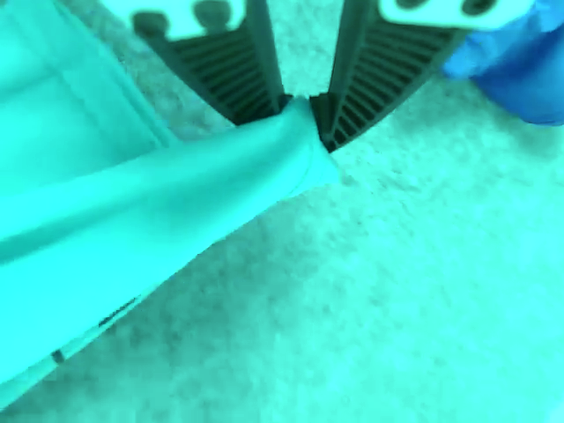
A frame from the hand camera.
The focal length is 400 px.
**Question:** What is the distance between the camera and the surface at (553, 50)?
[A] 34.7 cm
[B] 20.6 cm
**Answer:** B

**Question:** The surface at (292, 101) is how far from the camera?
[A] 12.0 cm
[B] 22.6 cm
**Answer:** A

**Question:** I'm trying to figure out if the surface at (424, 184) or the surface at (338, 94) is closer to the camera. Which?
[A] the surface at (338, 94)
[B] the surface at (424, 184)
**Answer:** A

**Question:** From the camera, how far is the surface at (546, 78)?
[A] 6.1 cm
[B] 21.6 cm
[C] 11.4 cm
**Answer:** B

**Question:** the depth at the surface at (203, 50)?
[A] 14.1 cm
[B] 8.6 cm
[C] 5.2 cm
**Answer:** B

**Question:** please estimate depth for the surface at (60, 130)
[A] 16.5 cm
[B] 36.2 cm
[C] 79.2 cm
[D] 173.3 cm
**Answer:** A

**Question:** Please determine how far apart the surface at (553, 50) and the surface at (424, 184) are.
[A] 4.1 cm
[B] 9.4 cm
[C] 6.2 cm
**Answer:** B

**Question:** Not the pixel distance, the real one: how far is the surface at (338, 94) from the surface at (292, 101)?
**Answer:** 1.7 cm.

